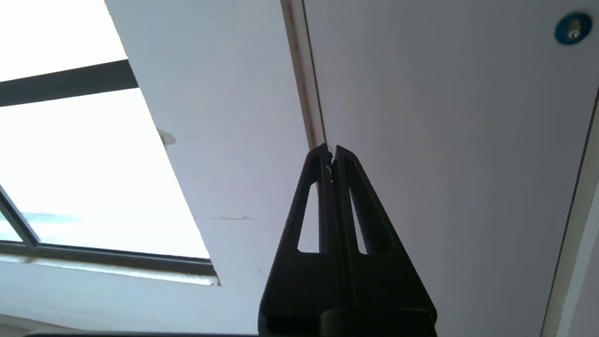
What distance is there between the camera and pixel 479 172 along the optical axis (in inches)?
26.95

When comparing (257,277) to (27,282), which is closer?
(257,277)

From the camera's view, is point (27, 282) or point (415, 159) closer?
point (415, 159)

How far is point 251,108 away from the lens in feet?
2.411

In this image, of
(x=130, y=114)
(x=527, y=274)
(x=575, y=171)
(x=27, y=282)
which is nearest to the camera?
(x=575, y=171)

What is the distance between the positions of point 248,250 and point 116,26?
2.168 ft

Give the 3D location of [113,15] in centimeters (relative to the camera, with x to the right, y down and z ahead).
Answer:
(-41.5, -34.0, 72.4)

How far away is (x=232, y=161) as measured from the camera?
2.688ft

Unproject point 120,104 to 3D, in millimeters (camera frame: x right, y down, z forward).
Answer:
(-508, -181, 924)

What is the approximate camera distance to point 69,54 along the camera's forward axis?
0.890 m

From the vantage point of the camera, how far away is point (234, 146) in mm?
798

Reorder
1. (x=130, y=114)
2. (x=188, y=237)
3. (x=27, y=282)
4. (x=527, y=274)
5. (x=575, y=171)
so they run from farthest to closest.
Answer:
1. (x=27, y=282)
2. (x=188, y=237)
3. (x=130, y=114)
4. (x=527, y=274)
5. (x=575, y=171)

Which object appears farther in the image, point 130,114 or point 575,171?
point 130,114

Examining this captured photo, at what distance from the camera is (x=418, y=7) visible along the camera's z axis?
57.3 centimetres

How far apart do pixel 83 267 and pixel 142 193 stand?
543mm

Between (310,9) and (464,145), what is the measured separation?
412 millimetres

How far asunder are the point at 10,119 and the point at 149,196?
21.67 inches

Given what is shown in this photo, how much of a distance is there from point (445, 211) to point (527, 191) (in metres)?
0.168

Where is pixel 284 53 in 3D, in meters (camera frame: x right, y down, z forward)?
(-0.030, -0.232, 0.654)

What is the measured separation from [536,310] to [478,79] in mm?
624

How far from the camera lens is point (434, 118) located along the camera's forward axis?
0.659m

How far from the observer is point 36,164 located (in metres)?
1.193

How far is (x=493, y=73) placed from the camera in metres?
0.590
